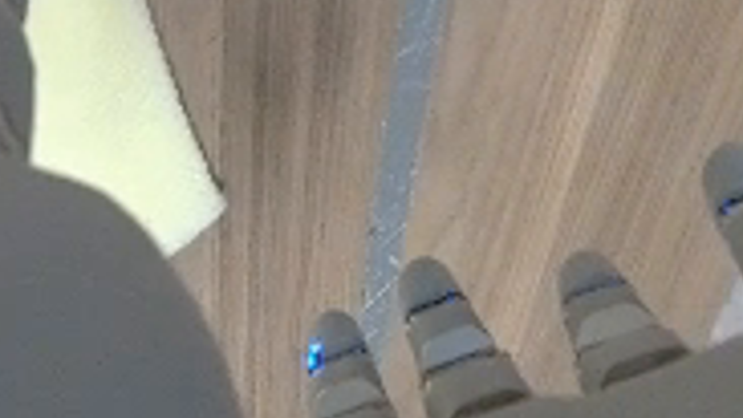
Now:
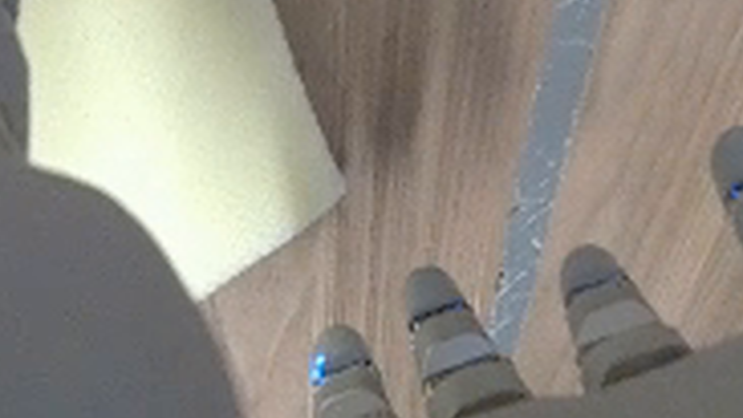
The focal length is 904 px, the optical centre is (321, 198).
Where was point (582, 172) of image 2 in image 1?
[429, 198]
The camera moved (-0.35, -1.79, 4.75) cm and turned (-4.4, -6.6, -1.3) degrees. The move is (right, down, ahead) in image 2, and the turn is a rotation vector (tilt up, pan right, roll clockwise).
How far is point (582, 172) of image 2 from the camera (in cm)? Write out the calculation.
Same point in image 1: (429, 198)
Lens distortion: small
Without the rotation = (429, 198) rotated by (4.4, 6.6, 1.3) degrees = (538, 131)
Shift in x = 538 - 582 = -44 px
Pixels from centre = 538 - 321 = 217 px
Depth = (focal length * move right - pixels from centre * move ahead) / shift = (904 * (-0.35) - 217 * 4.75) / (-44) = (-316.4 - 1030.75) / (-44) = -1347.15 / (-44) = 30.6 cm
